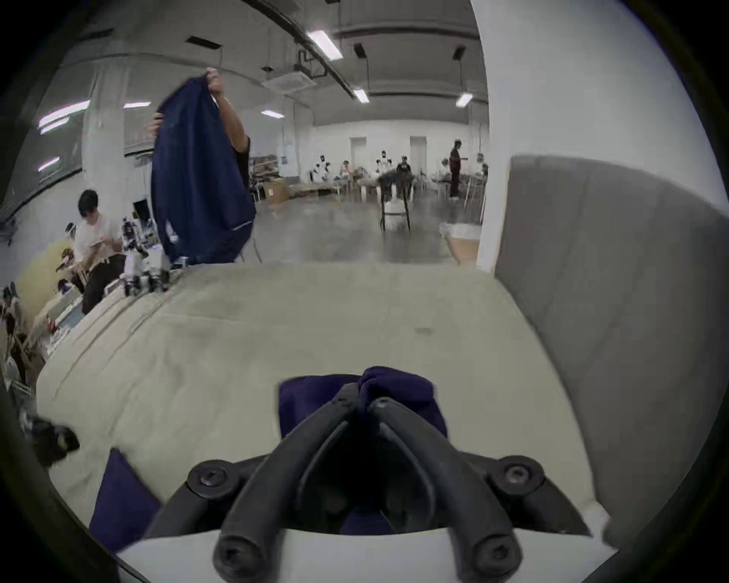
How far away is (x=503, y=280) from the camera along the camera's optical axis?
0.565 meters

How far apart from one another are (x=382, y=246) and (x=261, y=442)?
2.152 metres

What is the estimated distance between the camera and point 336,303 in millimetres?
525

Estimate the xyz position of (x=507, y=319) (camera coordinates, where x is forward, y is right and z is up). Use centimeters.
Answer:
(43.8, 33.9, -6.5)

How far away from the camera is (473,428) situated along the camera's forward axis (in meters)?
0.245

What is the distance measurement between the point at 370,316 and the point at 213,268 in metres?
0.738

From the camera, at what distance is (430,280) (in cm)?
61.2

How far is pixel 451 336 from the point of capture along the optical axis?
411 millimetres

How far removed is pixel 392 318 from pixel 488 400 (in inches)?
10.14

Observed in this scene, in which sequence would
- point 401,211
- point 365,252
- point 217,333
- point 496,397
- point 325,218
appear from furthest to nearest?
point 325,218
point 401,211
point 365,252
point 217,333
point 496,397

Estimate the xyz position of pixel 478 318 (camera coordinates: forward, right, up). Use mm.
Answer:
(452, 263, -60)

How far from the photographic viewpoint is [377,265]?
708 millimetres

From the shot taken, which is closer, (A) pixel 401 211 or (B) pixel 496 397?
(B) pixel 496 397

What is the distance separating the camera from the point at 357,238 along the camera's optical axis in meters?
2.519

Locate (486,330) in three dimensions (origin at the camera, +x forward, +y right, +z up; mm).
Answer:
(417, 264, -82)

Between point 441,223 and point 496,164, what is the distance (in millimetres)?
2488

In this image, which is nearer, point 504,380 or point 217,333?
point 504,380

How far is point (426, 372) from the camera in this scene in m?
0.340

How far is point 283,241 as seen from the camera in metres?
2.654

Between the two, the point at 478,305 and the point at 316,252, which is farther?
the point at 316,252

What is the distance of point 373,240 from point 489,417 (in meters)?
2.323

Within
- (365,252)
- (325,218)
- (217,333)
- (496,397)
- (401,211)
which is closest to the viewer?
(496,397)

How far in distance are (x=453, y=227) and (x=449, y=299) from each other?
270.8 centimetres
